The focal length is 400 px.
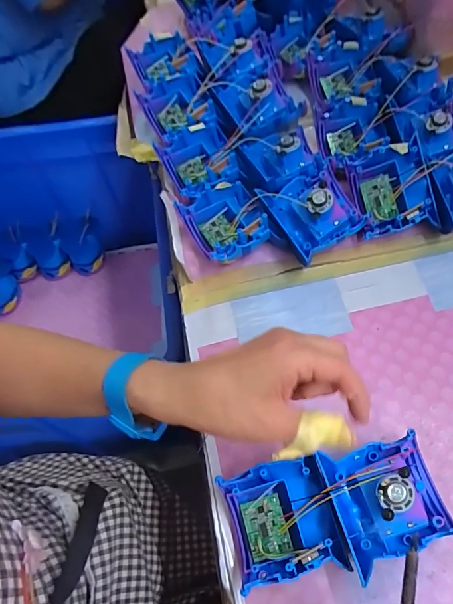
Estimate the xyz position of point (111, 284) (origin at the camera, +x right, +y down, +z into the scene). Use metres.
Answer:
(-0.238, -0.021, 0.932)

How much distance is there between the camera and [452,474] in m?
0.284

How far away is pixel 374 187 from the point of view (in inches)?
16.74

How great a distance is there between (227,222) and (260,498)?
0.898ft

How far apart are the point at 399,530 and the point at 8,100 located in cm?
100.3

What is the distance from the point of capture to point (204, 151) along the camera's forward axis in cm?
48.8

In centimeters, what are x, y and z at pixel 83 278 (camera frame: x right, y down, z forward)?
(-29.3, -3.1, 92.8)

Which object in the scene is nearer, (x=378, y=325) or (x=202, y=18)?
(x=378, y=325)

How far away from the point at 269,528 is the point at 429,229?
0.341 meters

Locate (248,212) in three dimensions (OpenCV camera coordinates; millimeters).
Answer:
(26, -81, 426)

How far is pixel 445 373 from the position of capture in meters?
0.332

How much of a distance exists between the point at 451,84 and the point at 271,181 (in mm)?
249

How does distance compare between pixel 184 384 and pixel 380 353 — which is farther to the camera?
pixel 380 353

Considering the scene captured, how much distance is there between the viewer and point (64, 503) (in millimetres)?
382

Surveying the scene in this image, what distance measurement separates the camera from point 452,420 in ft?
1.014

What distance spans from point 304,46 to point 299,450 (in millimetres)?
520

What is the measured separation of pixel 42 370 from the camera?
29.5 centimetres

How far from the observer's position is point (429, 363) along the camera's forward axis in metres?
0.339

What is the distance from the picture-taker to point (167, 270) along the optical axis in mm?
575

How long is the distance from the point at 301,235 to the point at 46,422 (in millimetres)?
468

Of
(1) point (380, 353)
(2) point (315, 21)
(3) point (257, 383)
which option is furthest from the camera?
(2) point (315, 21)

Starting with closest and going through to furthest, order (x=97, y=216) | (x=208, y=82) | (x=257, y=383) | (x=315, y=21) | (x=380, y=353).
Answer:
(x=257, y=383) → (x=380, y=353) → (x=208, y=82) → (x=315, y=21) → (x=97, y=216)

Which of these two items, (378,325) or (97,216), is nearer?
(378,325)
